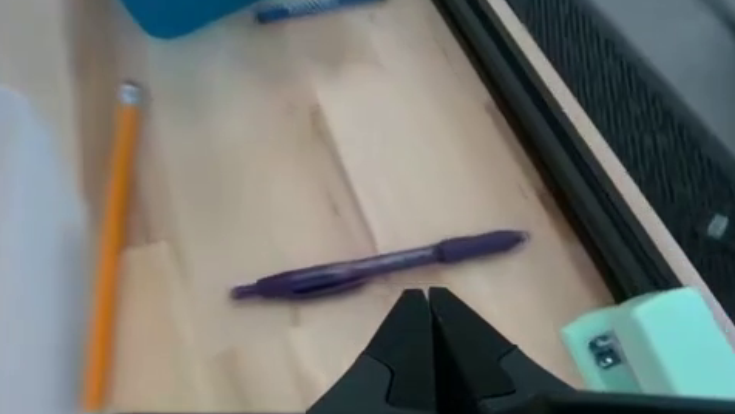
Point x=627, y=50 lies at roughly 70.1 centimeters from the camera.
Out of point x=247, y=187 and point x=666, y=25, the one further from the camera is point x=666, y=25.
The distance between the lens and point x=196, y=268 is 23.5 centimeters.
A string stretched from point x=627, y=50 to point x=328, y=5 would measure 54.5 centimeters.
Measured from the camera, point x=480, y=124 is 28.2 centimeters away.
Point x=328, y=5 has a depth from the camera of 32.5 centimeters.
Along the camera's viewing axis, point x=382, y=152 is 27.1 centimeters out.
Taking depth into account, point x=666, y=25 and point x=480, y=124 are 165.6 centimeters apart.
